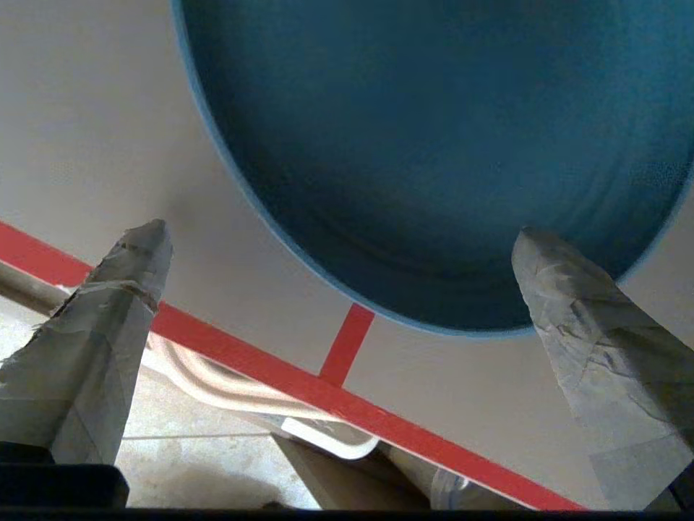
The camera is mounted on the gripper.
Could you check which is nearer to the camera, the red-taped cabinet shelf at [22, 145] or the surface at [127, 312]?
The surface at [127, 312].

Could you check which is nearer to the camera, the surface at [270, 205] or the surface at [654, 118]?
The surface at [270, 205].

Could you check which is nearer to the camera, the surface at [570, 159] or the surface at [296, 89]?
The surface at [296, 89].

For this image, determine the depth of the surface at [132, 217].
12.8 centimetres.

Depth reading at the surface at [87, 266]?
12.5 centimetres.

How far is the surface at [132, 217] from the surface at [270, 205]?
4.0 centimetres.

Measure the surface at [570, 159] to the red-taped cabinet shelf at [22, 145], straight line.
18.3 centimetres.

